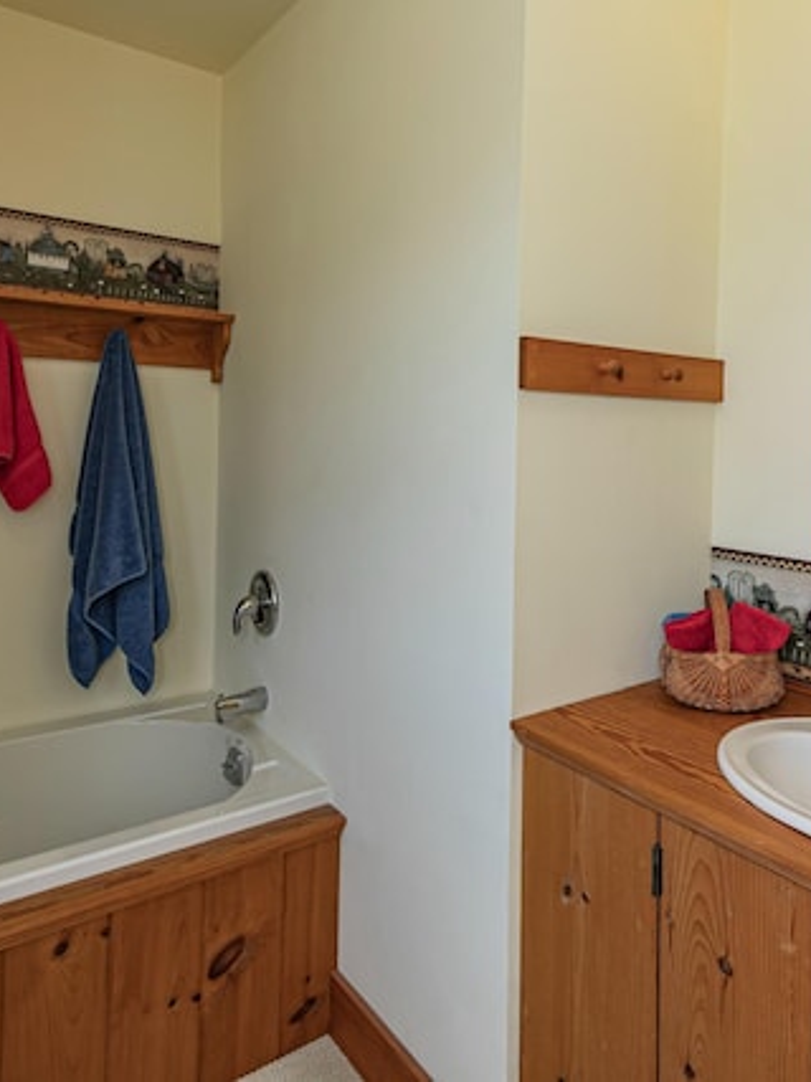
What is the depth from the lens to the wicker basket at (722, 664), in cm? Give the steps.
Edge pixels: (659, 667), (782, 667)
Actual size across the line of sight: about 21.7 cm
Size in pixels = 782 - 659 = 123 px
Focal length: about 760 px
Distance = focal length * actual size / size in pixels = 760 * 21.7 / 123 = 134.1 cm
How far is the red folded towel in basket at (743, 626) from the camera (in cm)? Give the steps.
Edge pixels: (662, 625), (791, 629)
Actual size across the line of sight: about 23.7 cm
Size in pixels = sqrt((791 - 662)^2 + (629 - 625)^2) = 129 px
Distance = focal length * actual size / size in pixels = 760 * 23.7 / 129 = 139.6 cm
